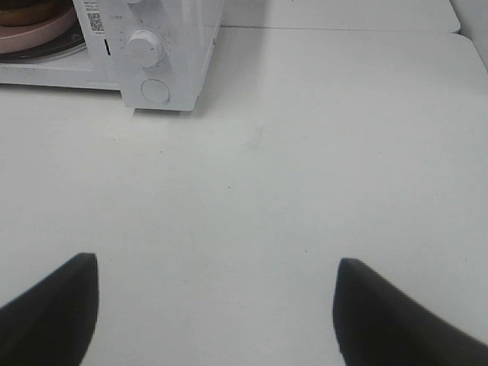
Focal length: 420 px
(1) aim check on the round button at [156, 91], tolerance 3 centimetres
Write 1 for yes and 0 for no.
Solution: 0
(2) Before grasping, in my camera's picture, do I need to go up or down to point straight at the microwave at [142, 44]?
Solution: up
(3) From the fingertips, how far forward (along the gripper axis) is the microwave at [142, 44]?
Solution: approx. 37.2 centimetres
